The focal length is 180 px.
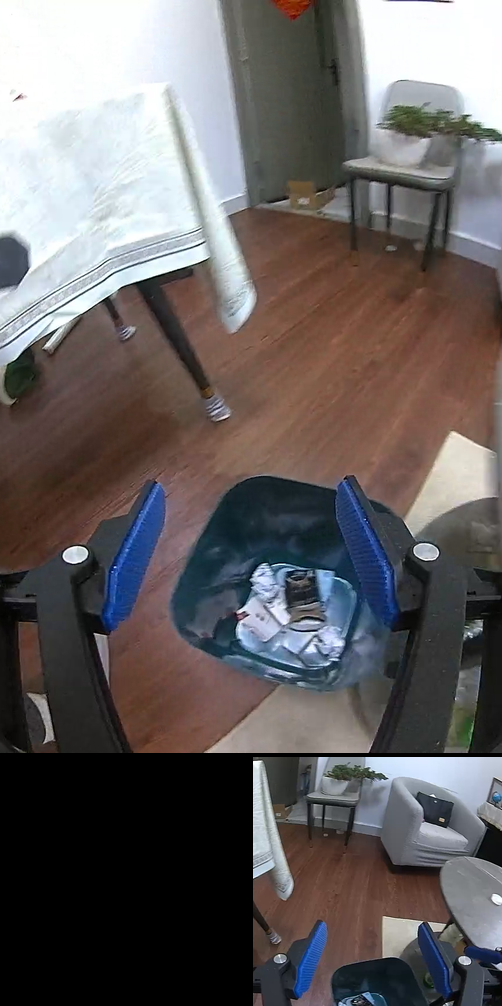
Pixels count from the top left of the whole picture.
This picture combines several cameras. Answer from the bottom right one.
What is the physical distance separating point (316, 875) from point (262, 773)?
87.8cm

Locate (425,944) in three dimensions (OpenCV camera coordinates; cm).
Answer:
(3.1, 4.0, 10.6)

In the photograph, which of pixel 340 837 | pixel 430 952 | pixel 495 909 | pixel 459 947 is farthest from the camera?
pixel 340 837

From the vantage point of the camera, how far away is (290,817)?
190.5 centimetres

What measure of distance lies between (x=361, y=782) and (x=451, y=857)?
3.230 feet

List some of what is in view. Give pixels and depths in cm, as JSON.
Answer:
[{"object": "dark teal trash bin", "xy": [399, 976], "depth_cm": 49.9}, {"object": "plant", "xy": [337, 784], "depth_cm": 121.4}, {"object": "round grey table", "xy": [489, 889], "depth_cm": 40.5}, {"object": "grey armchair", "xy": [428, 825], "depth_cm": 130.0}, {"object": "small dark packet", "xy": [363, 1004], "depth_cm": 53.1}]

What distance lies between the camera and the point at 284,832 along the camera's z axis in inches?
61.84

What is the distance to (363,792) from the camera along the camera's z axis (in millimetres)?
1585

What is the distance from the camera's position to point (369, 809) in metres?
1.686

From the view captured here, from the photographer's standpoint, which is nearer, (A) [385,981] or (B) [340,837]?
(A) [385,981]

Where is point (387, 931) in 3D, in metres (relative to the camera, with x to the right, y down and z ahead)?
(0.052, 0.257, 0.894)

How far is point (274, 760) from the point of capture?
159.1 cm

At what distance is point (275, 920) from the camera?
2.587 feet

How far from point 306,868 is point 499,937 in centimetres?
117.7

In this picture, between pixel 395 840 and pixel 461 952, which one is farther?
pixel 395 840

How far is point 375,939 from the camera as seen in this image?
842mm

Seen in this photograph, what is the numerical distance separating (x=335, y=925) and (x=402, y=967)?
0.483 metres

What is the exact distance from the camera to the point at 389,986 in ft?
1.829
